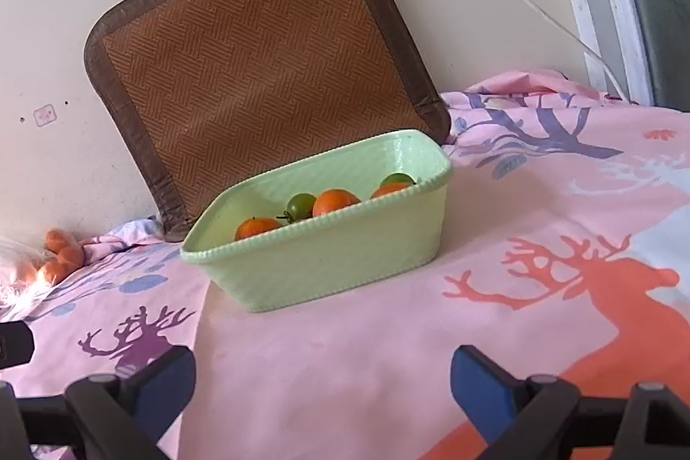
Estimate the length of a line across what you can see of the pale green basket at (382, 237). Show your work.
True size ≈ 14.2 cm
Edges: (196, 264), (446, 186)
Size in the image = sqrt((446 - 196)^2 + (264 - 186)^2) = 262 px
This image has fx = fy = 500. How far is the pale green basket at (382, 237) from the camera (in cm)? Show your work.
Depth = focal length * true size / size in the image = 500 * 14.2 / 262 = 27.1 cm
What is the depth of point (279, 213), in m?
0.41
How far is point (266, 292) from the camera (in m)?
0.28
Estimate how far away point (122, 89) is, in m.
0.57
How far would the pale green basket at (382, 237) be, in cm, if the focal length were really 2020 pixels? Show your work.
Depth = focal length * true size / size in the image = 2020 * 14.2 / 262 = 109.5 cm
